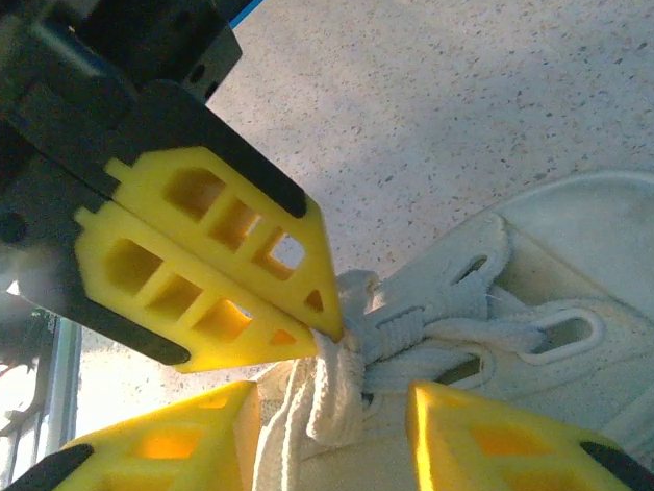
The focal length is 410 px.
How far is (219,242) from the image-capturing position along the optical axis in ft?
0.29

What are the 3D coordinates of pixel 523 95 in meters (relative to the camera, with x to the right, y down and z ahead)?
(0.110, -0.084, 0.229)

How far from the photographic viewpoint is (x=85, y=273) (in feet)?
0.27

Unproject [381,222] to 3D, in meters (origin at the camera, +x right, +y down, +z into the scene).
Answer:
(0.032, -0.013, 0.240)

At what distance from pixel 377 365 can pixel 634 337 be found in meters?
0.07

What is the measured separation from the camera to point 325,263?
0.10m

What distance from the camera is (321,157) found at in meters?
0.30

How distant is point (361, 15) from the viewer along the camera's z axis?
366 millimetres

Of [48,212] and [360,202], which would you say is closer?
[48,212]

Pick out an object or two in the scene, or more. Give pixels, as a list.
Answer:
- laces [325, 402]

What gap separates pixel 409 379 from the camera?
11.8 cm

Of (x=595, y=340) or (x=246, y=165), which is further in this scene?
(x=595, y=340)

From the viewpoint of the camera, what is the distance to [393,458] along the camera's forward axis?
0.395 ft

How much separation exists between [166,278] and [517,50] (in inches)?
9.93

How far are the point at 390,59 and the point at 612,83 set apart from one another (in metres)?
0.16

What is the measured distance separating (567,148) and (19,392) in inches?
18.28

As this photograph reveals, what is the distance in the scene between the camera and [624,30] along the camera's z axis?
0.699ft

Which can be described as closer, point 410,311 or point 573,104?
point 410,311
